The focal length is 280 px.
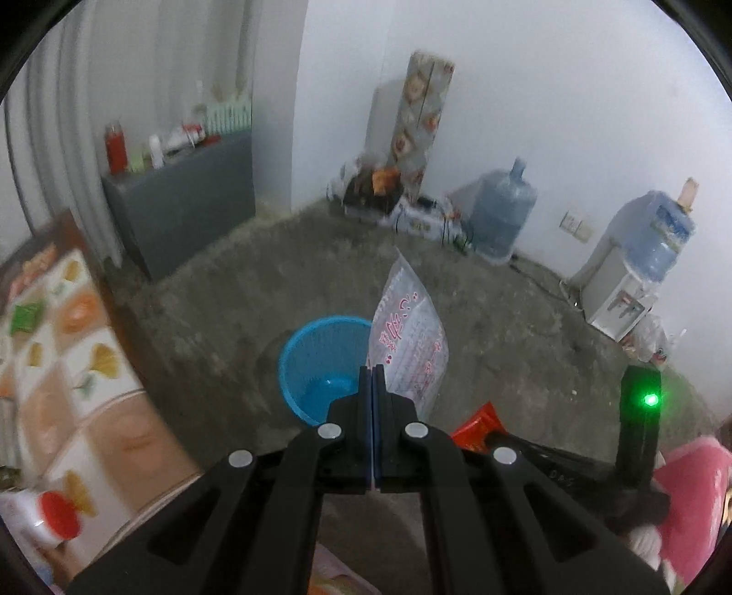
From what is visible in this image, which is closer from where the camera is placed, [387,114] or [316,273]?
[316,273]

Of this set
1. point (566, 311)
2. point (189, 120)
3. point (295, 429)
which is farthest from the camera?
point (566, 311)

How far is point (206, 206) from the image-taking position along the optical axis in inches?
34.57

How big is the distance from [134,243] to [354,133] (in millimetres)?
1136

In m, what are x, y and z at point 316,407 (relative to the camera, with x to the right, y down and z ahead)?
(-0.116, 0.234, 0.642)

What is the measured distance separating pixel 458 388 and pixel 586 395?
57.3 cm

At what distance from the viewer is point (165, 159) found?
66.4 cm

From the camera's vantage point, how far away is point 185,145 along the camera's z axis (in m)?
0.71

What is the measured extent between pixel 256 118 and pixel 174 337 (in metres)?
0.93

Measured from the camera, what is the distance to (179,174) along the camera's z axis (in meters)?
0.70

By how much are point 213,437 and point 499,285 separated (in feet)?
3.77

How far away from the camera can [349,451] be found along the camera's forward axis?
0.07 metres

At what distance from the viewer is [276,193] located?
1167mm

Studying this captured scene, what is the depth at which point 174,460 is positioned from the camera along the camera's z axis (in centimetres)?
17.3

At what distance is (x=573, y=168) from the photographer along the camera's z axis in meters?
0.91

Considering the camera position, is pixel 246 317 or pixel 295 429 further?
pixel 246 317

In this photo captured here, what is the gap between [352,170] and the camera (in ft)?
4.18

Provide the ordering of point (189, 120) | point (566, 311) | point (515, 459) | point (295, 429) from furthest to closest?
1. point (566, 311)
2. point (189, 120)
3. point (295, 429)
4. point (515, 459)

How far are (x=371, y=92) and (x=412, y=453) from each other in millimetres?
1576

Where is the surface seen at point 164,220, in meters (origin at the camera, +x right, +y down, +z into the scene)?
(-0.679, -0.299, 0.742)

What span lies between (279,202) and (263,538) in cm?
132.8

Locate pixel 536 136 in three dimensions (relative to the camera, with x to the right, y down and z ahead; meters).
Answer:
(0.767, -0.775, 0.918)

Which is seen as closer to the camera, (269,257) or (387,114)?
(269,257)
